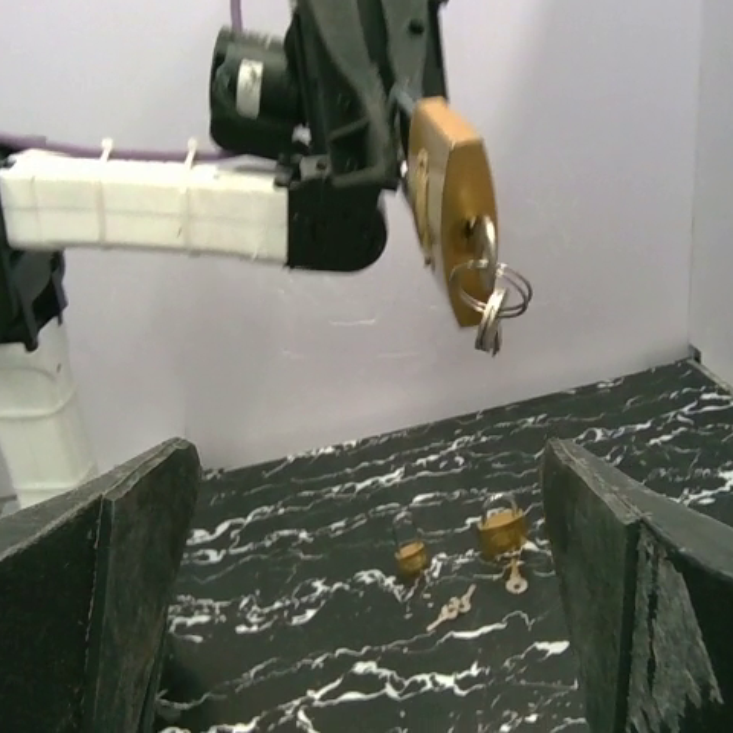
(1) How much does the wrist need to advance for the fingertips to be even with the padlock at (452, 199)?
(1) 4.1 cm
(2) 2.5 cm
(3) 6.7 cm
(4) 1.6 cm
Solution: (3)
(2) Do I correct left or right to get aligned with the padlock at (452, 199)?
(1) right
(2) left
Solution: (1)
